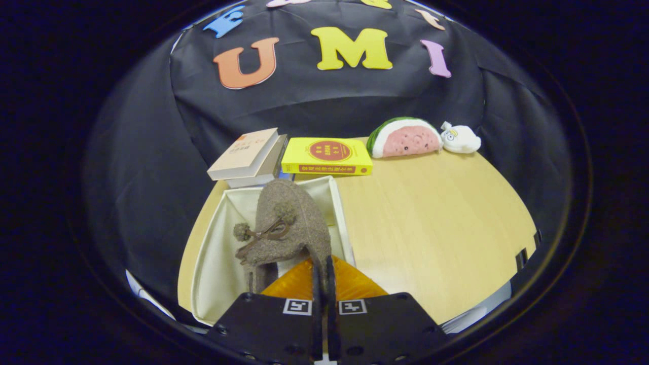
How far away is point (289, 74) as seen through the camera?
21.57 inches

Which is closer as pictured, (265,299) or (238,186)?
(265,299)

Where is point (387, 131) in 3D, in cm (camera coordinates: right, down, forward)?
(19.3, -20.6, 49.0)

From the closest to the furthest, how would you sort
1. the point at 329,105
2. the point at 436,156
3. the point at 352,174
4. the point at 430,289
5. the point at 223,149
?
the point at 430,289 < the point at 352,174 < the point at 436,156 < the point at 329,105 < the point at 223,149

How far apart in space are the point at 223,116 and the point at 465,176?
1104 millimetres

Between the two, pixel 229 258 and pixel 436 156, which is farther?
pixel 436 156

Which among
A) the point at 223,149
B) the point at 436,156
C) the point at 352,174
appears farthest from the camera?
the point at 223,149

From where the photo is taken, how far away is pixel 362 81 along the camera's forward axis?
597mm

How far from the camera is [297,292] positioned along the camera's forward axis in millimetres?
81

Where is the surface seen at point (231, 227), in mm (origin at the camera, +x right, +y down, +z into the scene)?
(-166, 82, 234)

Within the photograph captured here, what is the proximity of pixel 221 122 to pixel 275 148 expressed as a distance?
17.89 inches

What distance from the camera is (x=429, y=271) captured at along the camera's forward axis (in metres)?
0.229

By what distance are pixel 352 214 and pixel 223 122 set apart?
79.2 centimetres

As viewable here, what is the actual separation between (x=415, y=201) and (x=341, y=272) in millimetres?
357

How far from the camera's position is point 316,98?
0.643 metres

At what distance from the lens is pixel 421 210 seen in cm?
36.3

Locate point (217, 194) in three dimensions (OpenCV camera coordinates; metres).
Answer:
(-0.378, 0.035, 0.460)

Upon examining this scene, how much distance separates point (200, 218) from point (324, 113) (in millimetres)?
703

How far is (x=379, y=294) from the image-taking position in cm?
7.4

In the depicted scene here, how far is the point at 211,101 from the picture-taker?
21.47 inches

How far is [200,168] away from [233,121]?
0.367 meters

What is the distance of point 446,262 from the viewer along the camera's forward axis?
0.235 m

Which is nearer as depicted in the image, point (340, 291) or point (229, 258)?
point (340, 291)
